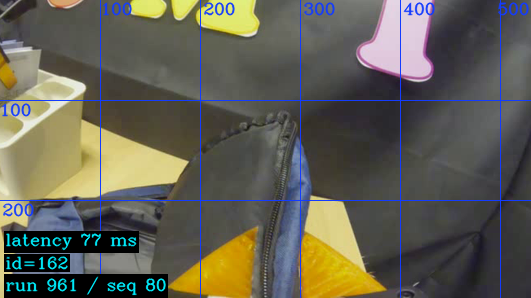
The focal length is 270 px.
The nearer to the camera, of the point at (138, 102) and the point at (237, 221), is the point at (237, 221).
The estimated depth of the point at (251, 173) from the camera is 16.1 centimetres.
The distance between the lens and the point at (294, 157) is 15.9 centimetres.
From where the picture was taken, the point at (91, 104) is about 65.6 centimetres away.
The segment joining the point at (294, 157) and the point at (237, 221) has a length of 5.4 centimetres.
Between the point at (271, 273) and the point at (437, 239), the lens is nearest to the point at (271, 273).
